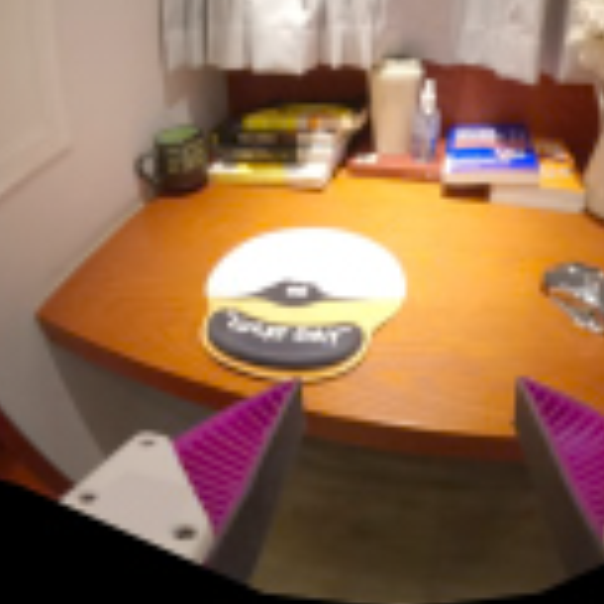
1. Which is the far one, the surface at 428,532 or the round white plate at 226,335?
Not in the image.
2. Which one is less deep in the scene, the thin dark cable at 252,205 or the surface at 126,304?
Thin dark cable not visible.
3. What is the direct line distance between the wooden desk at 443,368 and the surface at 596,492 in cm?
About 31.9 cm.
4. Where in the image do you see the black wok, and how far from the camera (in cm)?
No black wok visible.
